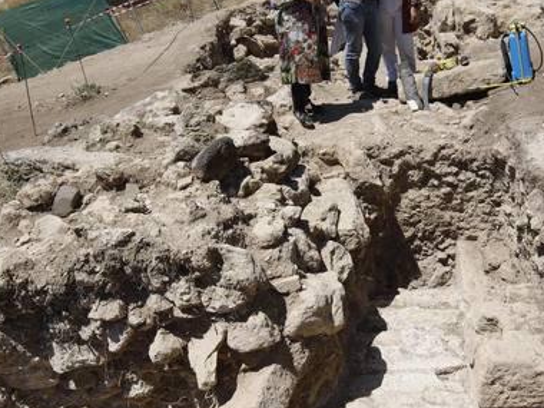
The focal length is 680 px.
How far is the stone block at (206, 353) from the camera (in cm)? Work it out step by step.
Endpoints: (215, 323), (203, 392)
True span ≈ 39.1 cm
Span in pixels = √((215 − 203)² + (392 − 323)²) = 70 px
Depth = focal length × true span / span in pixels = 680 × 39.1 / 70 = 379.8 cm
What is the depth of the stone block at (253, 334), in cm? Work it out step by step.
Endpoints: (227, 346), (278, 326)
True span ≈ 30.5 cm
Span in pixels = √((278 − 227)² + (346 − 326)²) = 55 px
Depth = focal length × true span / span in pixels = 680 × 30.5 / 55 = 377.1 cm
